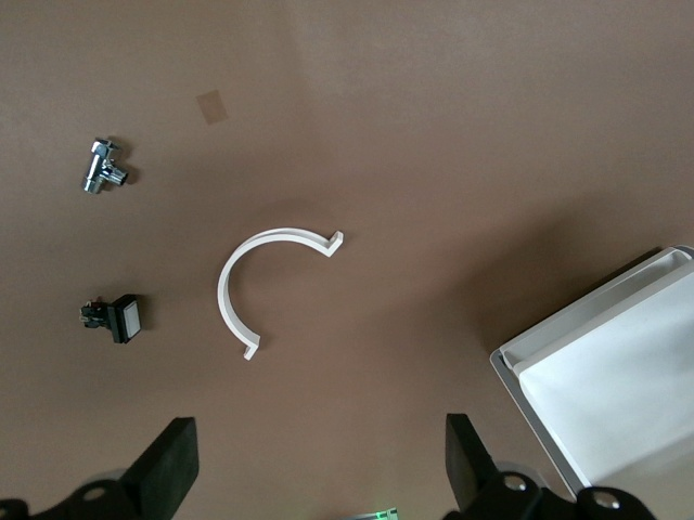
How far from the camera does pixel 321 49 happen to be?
0.420m

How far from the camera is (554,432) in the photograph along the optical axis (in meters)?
0.433

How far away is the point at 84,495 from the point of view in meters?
0.101

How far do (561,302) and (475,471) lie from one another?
499mm

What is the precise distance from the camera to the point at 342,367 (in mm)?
564

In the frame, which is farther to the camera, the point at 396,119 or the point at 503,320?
the point at 503,320

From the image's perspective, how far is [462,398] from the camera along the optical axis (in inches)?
23.50

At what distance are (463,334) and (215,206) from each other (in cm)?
35.1

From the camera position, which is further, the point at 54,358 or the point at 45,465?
the point at 45,465

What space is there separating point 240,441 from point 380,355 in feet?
0.789

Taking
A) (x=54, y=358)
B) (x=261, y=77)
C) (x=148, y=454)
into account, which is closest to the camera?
(x=148, y=454)

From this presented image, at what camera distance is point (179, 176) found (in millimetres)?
457

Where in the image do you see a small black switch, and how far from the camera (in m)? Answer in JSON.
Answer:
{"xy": [114, 319], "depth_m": 0.483}

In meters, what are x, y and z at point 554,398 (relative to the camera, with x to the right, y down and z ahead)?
(0.233, 0.152, 0.476)

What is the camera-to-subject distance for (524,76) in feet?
1.453

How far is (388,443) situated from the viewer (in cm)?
61.9

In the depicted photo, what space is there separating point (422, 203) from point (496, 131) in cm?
11.1

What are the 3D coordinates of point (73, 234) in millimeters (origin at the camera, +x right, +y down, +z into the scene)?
(-314, -34, 473)
